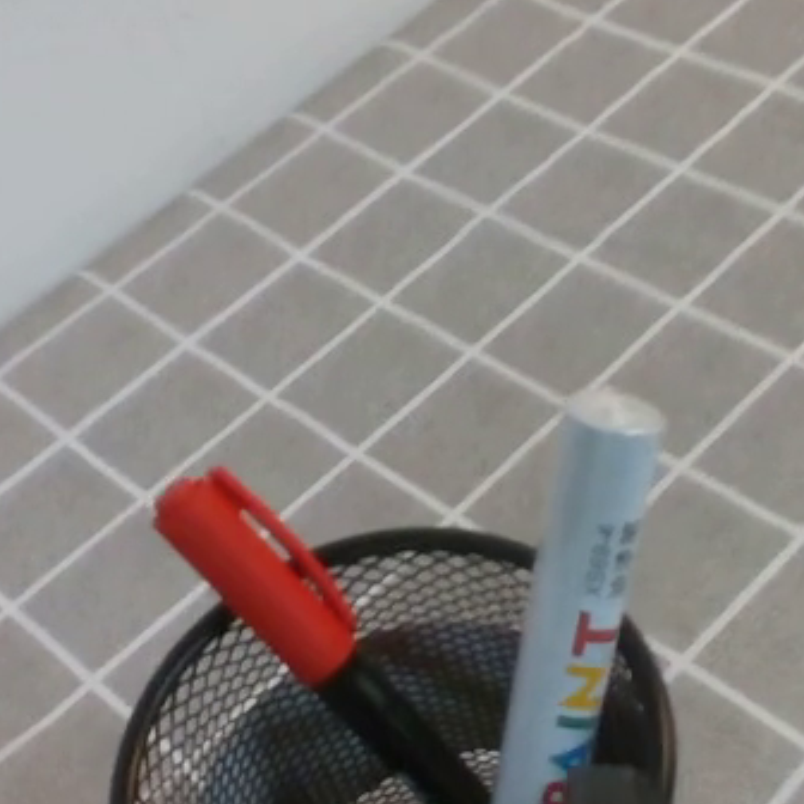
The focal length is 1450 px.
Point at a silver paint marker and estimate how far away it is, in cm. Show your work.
Pixel: (568, 673)
Endpoints: (513, 682), (605, 700)
Span in pixels = √((605 - 513)² + (700 - 682)²) = 94 px
True span ≈ 1.5 cm
Distance = focal length · true span / span in pixels = 1450 · 1.5 / 94 = 23.1 cm
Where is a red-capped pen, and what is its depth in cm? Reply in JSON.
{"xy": [252, 575], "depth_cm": 24.1}
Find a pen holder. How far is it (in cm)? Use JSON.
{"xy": [187, 795], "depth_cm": 25.3}
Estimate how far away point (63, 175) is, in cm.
47.6
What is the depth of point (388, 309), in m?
0.45
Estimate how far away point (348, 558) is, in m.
0.26
